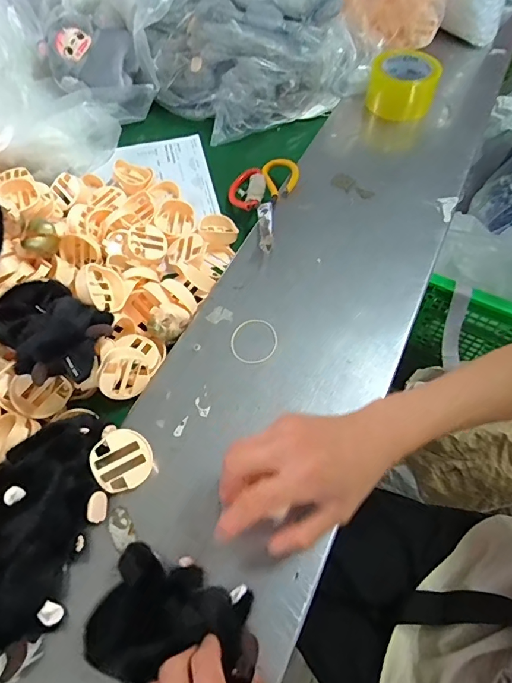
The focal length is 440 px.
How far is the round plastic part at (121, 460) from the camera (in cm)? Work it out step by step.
Edge pixels: (112, 426), (112, 494)
Physical span ~ 6.6 cm
Span in the image = 494 - 426 = 68 px
Depth = focal length * physical span / span in the image = 440 * 6.6 / 68 = 42.7 cm
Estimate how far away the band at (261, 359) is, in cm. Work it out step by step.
Edge pixels: (229, 341), (278, 341)
Physical span ~ 5.6 cm
Span in the image = 278 - 229 = 49 px
Depth = focal length * physical span / span in the image = 440 * 5.6 / 49 = 50.3 cm
